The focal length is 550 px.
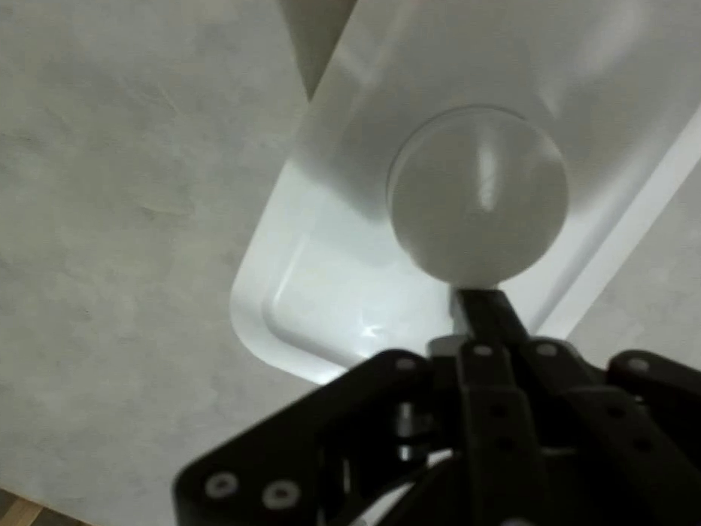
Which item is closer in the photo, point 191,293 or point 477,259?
point 477,259

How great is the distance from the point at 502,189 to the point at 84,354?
380 mm

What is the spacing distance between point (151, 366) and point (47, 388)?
0.092m

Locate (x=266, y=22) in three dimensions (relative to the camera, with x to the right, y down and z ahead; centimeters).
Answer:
(-4.5, -13.1, 30.6)

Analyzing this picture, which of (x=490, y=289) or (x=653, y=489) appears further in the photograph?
(x=490, y=289)

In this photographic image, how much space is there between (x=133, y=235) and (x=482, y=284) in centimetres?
28.0

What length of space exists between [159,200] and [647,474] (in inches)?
13.42

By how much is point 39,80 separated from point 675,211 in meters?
0.393

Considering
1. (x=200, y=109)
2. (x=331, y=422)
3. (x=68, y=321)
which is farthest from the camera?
(x=68, y=321)

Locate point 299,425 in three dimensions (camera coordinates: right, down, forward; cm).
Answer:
(-0.9, 2.9, 10.0)

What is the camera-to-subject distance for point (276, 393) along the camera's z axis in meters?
0.444

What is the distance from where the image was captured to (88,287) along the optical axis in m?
0.405

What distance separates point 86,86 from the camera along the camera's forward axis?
33.3 cm

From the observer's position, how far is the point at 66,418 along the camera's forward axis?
1.558ft

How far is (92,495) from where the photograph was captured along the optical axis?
1.728ft

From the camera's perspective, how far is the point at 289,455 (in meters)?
0.093

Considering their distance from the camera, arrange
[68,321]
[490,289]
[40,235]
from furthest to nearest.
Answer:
[68,321], [40,235], [490,289]

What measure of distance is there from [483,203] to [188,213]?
251 millimetres

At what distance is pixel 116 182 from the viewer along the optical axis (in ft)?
1.190

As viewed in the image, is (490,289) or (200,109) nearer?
(490,289)

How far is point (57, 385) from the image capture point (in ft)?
1.497

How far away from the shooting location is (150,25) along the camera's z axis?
31.2 centimetres

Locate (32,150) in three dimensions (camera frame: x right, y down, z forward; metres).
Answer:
(-0.195, -0.070, 0.356)
